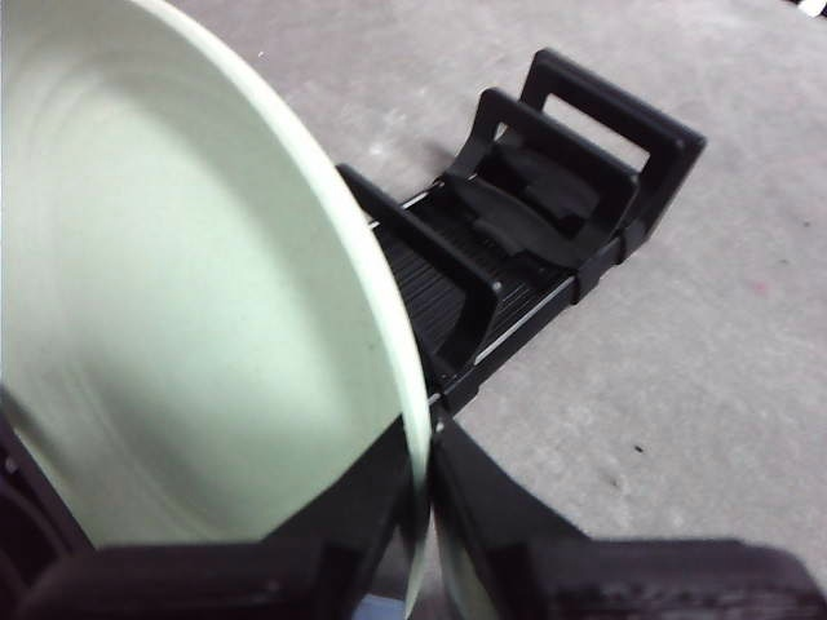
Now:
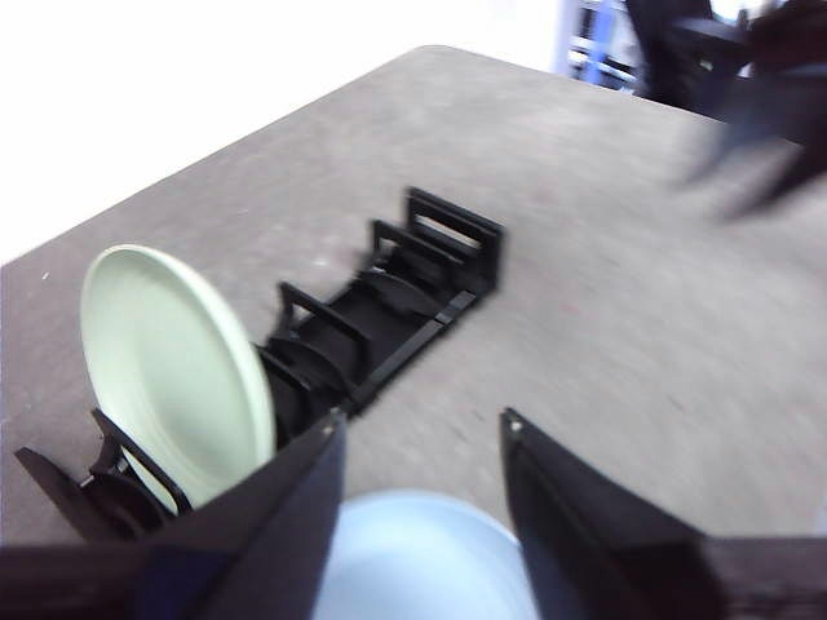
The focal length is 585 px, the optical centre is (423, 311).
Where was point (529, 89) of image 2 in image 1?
out of view
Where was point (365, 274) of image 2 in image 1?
[453, 179]
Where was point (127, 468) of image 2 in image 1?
[20, 467]
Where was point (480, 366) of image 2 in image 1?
[634, 360]
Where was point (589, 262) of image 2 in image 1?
[777, 221]
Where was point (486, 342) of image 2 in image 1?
[640, 322]
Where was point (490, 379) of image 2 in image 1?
[653, 386]
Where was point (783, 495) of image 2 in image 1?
out of view
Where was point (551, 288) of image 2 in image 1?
[728, 251]
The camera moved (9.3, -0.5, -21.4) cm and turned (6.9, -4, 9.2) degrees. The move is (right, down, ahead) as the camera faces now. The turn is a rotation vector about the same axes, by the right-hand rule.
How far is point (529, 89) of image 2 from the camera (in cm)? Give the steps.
Match in image 1: out of view, so can't triangulate
Estimated depth ≈ 90.0 cm
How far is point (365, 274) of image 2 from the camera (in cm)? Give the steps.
Match in image 1: (453, 179)
Lens distortion: small
Corrected for the turn = (453, 179) rotated by (-6.9, 4, -9.2) degrees = (477, 244)
Shift in x = 477 - 365 = 112 px
Pixels from centre = 477 - 423 = 54 px
Depth = (focal length × move right - pixels from centre × move ahead) / shift = (585 × 9.3 - 54 × (-21.4)) / 112 = (5440.5 - (-1155.6)) / 112 = 6596.1 / 112 = 58.9 cm
